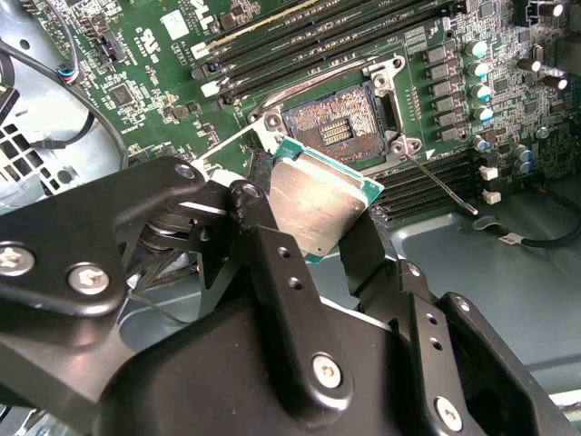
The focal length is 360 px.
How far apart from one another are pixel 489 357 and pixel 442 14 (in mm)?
188

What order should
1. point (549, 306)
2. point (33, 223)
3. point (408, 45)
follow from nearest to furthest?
point (33, 223), point (549, 306), point (408, 45)

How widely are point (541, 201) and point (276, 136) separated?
0.619 feet

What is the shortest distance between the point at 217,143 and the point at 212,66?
0.176 ft

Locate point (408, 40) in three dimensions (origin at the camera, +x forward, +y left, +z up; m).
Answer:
(0.209, -0.070, 0.103)

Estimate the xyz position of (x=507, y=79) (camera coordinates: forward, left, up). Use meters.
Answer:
(0.220, -0.136, 0.085)

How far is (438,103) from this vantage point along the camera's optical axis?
0.737ft

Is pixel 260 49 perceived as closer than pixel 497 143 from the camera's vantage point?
Yes

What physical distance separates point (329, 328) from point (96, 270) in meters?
0.05

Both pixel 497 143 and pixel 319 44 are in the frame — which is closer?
pixel 319 44

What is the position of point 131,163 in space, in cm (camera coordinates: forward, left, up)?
(25.1, 11.1, 3.7)

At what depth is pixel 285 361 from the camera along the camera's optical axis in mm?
64

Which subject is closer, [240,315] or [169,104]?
[240,315]

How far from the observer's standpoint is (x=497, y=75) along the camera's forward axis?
0.22 metres

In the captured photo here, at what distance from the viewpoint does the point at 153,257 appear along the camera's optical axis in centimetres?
10.9

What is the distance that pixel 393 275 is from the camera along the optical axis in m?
0.12

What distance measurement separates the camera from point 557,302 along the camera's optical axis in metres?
0.19

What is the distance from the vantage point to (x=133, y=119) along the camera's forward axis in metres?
0.24

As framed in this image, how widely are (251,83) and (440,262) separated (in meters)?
0.17

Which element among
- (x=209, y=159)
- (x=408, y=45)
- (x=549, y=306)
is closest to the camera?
(x=549, y=306)

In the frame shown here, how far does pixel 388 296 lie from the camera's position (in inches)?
4.49

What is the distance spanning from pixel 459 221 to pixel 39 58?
1.020 feet

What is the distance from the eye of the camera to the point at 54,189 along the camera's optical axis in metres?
0.26
